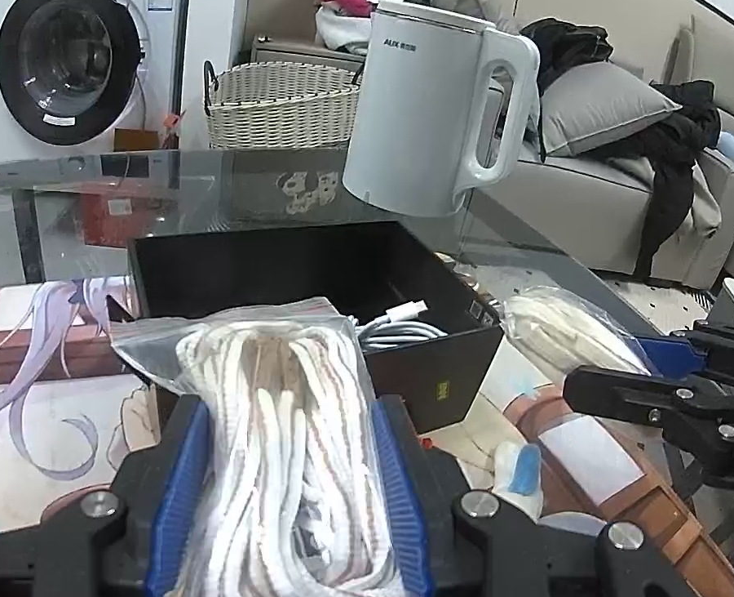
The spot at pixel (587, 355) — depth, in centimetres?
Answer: Its depth is about 18.9 cm.
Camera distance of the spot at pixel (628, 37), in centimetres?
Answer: Estimated at 183.0 cm.
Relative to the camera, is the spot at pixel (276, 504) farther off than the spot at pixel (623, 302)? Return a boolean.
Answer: False
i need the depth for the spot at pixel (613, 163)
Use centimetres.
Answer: Estimated at 144.2 cm.
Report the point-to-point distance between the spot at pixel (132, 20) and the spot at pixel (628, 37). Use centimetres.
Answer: Around 202.8 cm, point to point.
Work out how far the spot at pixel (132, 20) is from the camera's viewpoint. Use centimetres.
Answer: It's 100.3 cm away.
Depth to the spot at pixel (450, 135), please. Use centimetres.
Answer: 50.6 cm.
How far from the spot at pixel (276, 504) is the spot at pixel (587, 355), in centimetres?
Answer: 14.2 cm or so.
